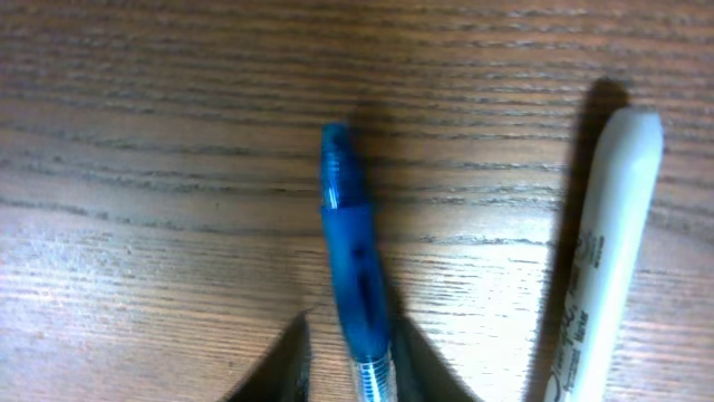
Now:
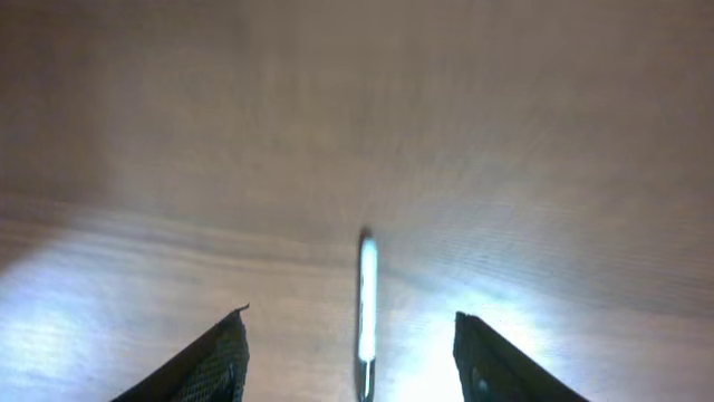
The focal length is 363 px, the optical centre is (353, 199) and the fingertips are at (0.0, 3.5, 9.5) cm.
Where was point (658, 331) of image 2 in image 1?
out of view
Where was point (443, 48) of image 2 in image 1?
out of view
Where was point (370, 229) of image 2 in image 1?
[626, 94]
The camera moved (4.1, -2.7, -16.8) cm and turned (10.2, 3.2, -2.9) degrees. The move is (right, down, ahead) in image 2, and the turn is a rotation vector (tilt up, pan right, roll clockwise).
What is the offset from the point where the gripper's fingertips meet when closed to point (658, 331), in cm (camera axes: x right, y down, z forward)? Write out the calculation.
In image 1: out of view, so can't triangulate
Depth ≈ 24.9 cm
Right of the camera ≈ 21.2 cm
Down from the camera ≈ 9.1 cm
From the fingertips = (right, down, depth) - fingertips = (21.2, 9.1, 24.9) - (0.0, 3.5, 9.5) = (21.2, 5.6, 15.4) cm
Would the fingertips close on that exact spot? no
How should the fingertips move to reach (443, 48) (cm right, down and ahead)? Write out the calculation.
In image 1: out of view, so can't triangulate
Depth ≈ 22.3 cm
Right of the camera = (x - centre x) · depth / focal length = (443 - 353) · 22.3 / 363 = 5.5 cm
Down from the camera = (y - centre y) · depth / focal length = (48 - 199) · 22.3 / 363 = -9.3 cm
From the fingertips = (right, down, depth) - fingertips = (5.5, -9.3, 22.3) - (0.0, 3.5, 9.5) = (5.5, -12.8, 12.8) cm
Would the fingertips close on that exact spot? no
